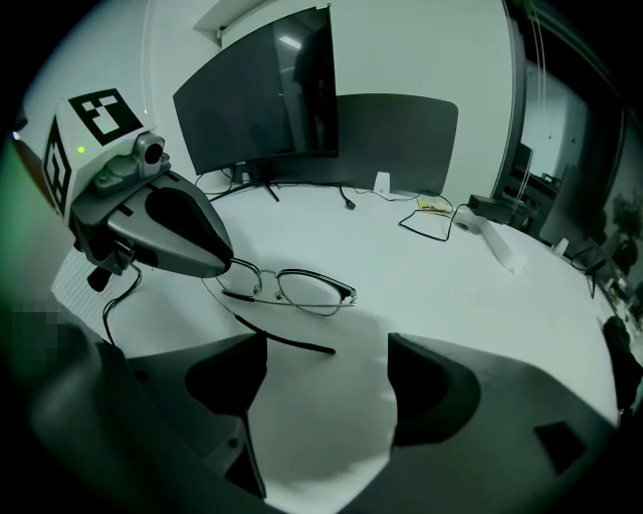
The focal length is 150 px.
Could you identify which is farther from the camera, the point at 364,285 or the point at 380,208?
the point at 380,208

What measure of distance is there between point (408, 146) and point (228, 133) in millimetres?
521

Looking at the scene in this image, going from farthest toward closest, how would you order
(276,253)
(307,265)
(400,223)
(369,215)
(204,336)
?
1. (369,215)
2. (400,223)
3. (276,253)
4. (307,265)
5. (204,336)

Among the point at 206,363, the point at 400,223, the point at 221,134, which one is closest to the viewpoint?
the point at 206,363

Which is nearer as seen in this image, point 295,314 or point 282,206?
point 295,314

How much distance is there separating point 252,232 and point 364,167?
34.6cm

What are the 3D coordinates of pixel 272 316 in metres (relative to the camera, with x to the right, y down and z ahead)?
(-0.052, 0.059, 0.145)

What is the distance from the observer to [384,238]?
0.781 ft

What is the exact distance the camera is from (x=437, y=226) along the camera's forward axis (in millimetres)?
267

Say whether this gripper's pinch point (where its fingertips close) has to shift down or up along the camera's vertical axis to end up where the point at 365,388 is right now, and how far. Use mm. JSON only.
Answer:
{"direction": "down", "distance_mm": 45}

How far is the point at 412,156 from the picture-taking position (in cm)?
31.4

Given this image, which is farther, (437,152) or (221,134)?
(221,134)

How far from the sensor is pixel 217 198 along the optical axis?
50.2cm

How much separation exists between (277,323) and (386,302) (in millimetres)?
112

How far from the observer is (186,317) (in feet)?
0.460

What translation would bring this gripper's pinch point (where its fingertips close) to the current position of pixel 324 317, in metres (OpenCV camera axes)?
(0.007, 0.004, 0.036)

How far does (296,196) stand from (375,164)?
0.785 ft

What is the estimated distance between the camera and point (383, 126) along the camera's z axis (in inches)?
11.65

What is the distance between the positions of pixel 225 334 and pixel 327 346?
10.2 cm

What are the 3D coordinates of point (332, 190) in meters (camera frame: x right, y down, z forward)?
(0.024, -0.210, 0.442)

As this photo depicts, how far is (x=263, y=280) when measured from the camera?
0.598 feet

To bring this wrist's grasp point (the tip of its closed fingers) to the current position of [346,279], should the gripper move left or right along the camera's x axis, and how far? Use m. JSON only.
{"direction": "right", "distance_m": 0.033}

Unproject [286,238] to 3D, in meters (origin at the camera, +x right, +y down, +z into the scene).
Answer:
(-0.064, -0.035, 0.254)

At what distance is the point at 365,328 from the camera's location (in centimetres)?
13.0

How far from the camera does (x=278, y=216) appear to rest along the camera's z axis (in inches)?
12.80

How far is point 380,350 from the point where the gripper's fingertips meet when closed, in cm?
6.0

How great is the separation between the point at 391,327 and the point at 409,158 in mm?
408
